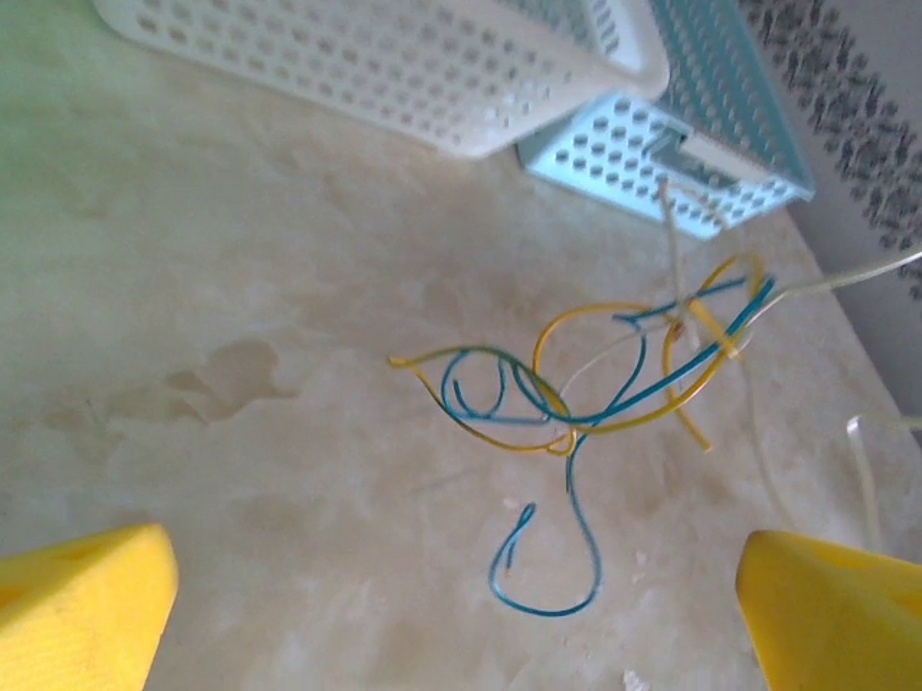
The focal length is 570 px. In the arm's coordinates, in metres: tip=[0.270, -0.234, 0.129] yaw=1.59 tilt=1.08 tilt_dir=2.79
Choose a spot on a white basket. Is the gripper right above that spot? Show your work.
White basket: pixel (466, 75)
Going straight down, the gripper lands at: (250, 605)
Error right in the picture ~ 0.034 m
Error up in the picture ~ 0.206 m
Picture right, in the arm's axes = (cos(yaw), sin(yaw)) = (cos(1.59), sin(1.59)) = (-0.019, 1.000)
Picture up, in the arm's axes = (-sin(yaw), cos(yaw)) = (-1.000, -0.019)
Move = error right * picture right + error up * picture up = 0.034 * (-0.019, 1.000) + 0.206 * (-1.000, -0.019) = (-0.207, 0.030) m
Goal = tip + move = (0.270, -0.234) + (-0.207, 0.030) = (0.063, -0.204) m
Length of the move = sqrt((-0.207)**2 + 0.030**2) = 0.209 m
Lined up (within 0.02 m)? 0.209 >= 0.02, so no
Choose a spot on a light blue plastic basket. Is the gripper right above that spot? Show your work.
Light blue plastic basket: pixel (715, 136)
Going straight down, the gripper lands at: (250, 605)
Error right in the picture ~ 0.189 m
Error up in the picture ~ 0.247 m
Picture right, in the arm's axes = (cos(yaw), sin(yaw)) = (cos(1.59), sin(1.59)) = (-0.019, 1.000)
Picture up, in the arm's axes = (-sin(yaw), cos(yaw)) = (-1.000, -0.019)
Move = error right * picture right + error up * picture up = 0.189 * (-0.019, 1.000) + 0.247 * (-1.000, -0.019) = (-0.251, 0.184) m
Goal = tip + move = (0.270, -0.234) + (-0.251, 0.184) = (0.019, -0.050) m
Length of the move = sqrt((-0.251)**2 + 0.184**2) = 0.311 m
Lined up (within 0.02 m)? 0.311 >= 0.02, so no
